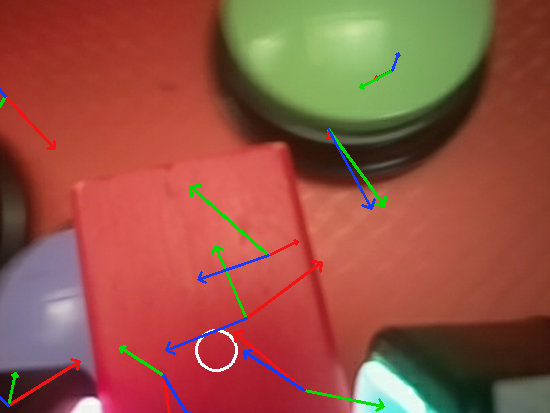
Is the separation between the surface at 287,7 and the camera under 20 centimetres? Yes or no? yes
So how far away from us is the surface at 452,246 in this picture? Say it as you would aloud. fifteen centimetres
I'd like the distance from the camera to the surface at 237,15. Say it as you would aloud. thirteen centimetres
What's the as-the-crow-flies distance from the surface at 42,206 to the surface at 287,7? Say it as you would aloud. eleven centimetres
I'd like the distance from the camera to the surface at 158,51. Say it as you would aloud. seventeen centimetres
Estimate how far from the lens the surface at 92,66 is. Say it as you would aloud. seventeen centimetres
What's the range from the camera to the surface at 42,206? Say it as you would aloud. sixteen centimetres
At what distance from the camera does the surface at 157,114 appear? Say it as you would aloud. sixteen centimetres
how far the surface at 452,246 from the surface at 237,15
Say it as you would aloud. ten centimetres
